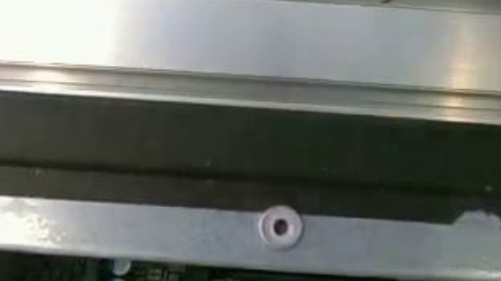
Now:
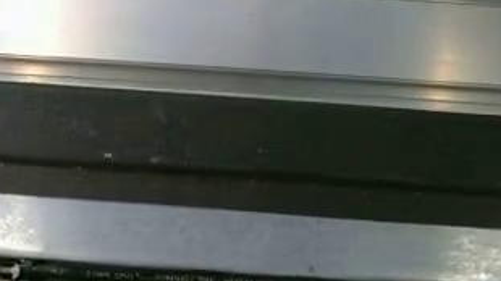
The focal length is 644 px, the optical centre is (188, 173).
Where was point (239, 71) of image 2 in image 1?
[395, 87]
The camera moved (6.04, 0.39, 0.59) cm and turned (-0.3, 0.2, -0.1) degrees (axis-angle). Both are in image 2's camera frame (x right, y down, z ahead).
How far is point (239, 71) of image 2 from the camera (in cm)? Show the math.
In image 1: (395, 87)
Lens distortion: small
With the camera's turn undone = (395, 87) rotated by (0.3, -0.2, 0.1) degrees = (393, 84)
Parallax in x = 393 - 239 = 154 px
Pixels from centre = 393 - 188 = 205 px
Depth = (focal length * move right - pixels from centre * move ahead) / parallax = (644 * 6.04 - 205 * 0.59) / 154 = (3889.76 - 120.95) / 154 = 3768.81 / 154 = 24.5 cm
